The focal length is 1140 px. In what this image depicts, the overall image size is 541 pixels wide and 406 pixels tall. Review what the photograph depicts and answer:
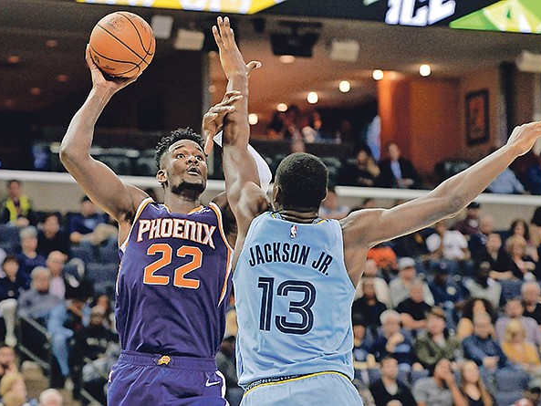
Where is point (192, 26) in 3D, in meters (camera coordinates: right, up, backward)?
(-1.26, 2.85, -18.33)

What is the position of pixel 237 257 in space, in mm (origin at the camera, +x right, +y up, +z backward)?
(-142, -237, -4930)

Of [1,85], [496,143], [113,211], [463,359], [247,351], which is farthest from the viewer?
[1,85]

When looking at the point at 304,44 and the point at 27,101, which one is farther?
the point at 27,101

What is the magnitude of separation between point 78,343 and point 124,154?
19.5 ft

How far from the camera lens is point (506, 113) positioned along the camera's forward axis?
861 inches

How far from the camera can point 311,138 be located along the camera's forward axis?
20.2 meters

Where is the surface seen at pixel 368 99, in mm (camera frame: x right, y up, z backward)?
(2224, 2348, -25902)

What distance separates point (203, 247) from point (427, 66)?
17144 mm

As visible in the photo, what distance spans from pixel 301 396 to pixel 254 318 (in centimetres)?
37

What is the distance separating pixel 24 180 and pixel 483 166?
1236 cm

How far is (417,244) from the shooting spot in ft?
51.9

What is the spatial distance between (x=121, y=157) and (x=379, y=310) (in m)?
5.46

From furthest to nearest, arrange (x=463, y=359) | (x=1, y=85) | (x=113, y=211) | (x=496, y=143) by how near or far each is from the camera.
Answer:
1. (x=1, y=85)
2. (x=496, y=143)
3. (x=463, y=359)
4. (x=113, y=211)

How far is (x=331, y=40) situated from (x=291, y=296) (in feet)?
49.3

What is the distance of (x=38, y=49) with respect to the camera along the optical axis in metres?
21.5

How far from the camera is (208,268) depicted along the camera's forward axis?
18.5 feet

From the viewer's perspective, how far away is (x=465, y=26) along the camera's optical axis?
16.8 metres

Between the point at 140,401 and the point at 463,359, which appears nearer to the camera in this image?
the point at 140,401

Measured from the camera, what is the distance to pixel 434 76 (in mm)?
23400

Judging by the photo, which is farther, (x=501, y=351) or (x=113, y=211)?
(x=501, y=351)

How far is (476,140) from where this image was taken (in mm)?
22492

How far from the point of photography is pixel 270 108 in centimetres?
2627
